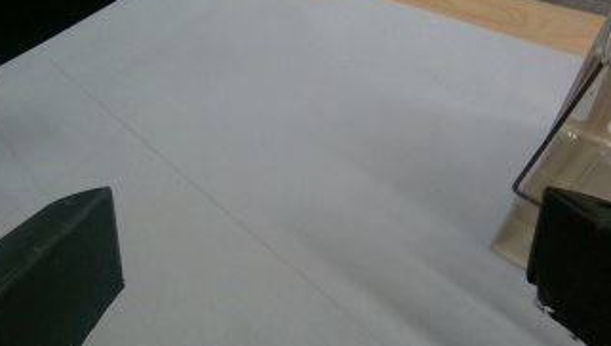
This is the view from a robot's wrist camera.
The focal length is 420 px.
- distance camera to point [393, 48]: 16 in.
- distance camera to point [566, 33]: 16 in.
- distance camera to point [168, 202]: 13 in.
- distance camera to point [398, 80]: 15 in.
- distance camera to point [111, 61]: 18 in.
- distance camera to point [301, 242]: 11 in.
